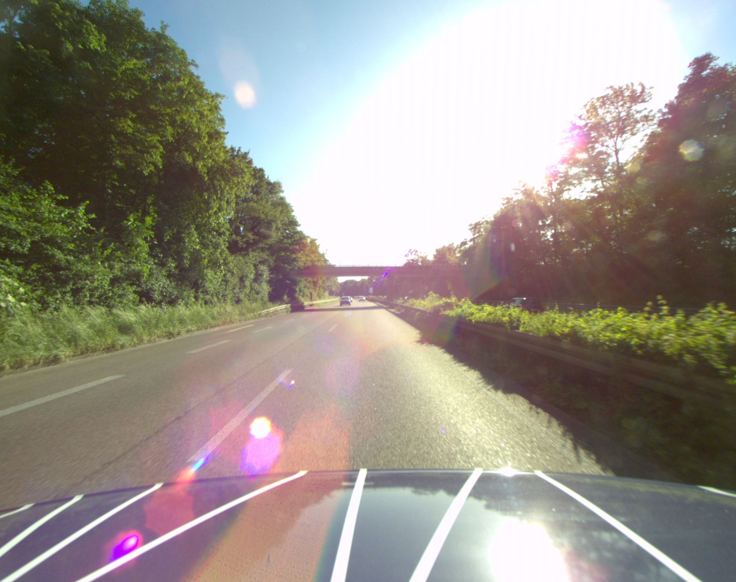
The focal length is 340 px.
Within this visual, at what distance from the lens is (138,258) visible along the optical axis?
16856mm

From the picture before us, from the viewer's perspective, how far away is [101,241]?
15.0 m

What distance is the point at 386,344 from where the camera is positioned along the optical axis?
11.5 metres

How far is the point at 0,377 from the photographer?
757 cm

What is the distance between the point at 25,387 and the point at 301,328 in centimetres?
1157

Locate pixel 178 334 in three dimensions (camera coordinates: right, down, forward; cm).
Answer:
(-843, 192, 1498)

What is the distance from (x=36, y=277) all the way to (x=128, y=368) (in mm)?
6908

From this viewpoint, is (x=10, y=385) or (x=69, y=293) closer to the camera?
(x=10, y=385)

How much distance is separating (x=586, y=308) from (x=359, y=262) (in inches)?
1203

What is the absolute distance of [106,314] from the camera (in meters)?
14.4

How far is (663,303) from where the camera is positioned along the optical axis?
22.6 meters

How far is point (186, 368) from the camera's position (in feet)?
27.6

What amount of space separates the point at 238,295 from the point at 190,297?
913 cm

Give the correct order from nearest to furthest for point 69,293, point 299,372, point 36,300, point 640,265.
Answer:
point 299,372, point 36,300, point 69,293, point 640,265

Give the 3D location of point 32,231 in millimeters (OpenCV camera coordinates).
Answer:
(-12060, -2120, 12144)

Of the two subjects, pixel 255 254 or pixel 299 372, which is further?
pixel 255 254

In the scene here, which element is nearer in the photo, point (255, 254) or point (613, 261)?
point (613, 261)

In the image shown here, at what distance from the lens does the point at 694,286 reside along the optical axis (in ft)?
77.6

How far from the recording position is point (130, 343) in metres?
11.8

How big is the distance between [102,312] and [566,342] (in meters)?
16.7

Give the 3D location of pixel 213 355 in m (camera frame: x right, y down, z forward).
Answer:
(-4.60, 1.94, 10.08)

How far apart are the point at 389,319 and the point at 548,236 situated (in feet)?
105

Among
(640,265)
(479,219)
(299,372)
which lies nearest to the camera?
(299,372)
